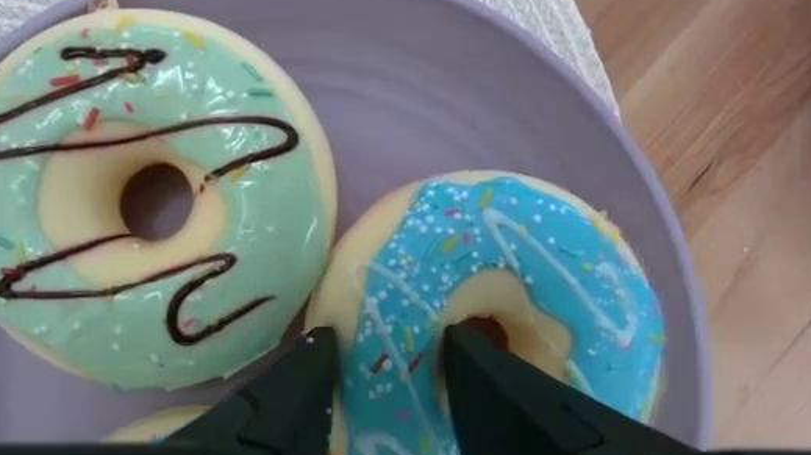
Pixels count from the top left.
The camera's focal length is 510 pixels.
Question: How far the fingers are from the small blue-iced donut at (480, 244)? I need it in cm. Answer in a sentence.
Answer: Measured from the fingertips, the small blue-iced donut at (480, 244) is 2.9cm away.

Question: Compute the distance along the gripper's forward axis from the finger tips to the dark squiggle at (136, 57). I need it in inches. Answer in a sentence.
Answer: Measured along the approach axis, the fingertips are short of the dark squiggle at (136, 57) by 0.5in.

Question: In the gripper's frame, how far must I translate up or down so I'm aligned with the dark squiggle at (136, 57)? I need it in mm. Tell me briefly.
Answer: You'd move 60mm up.

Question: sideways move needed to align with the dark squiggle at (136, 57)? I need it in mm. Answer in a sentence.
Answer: I need to move sideways to line up with the dark squiggle at (136, 57), and the move is 52mm to the left.

